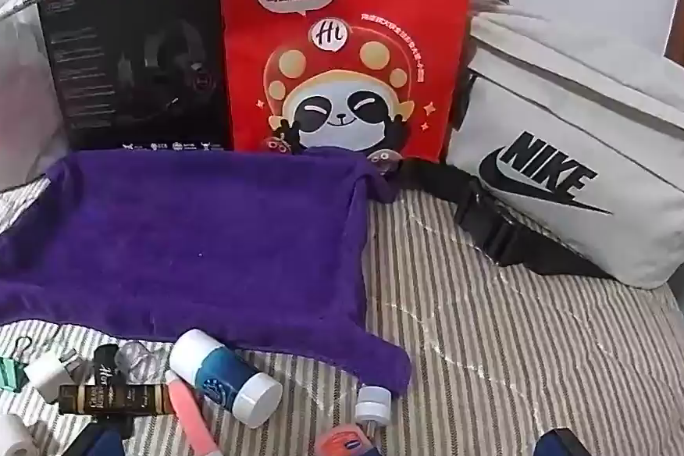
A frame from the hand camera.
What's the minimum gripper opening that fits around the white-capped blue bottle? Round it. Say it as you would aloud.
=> Three centimetres.
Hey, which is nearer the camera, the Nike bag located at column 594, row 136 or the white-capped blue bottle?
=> The white-capped blue bottle.
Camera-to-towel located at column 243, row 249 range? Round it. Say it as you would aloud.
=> Forty-two centimetres.
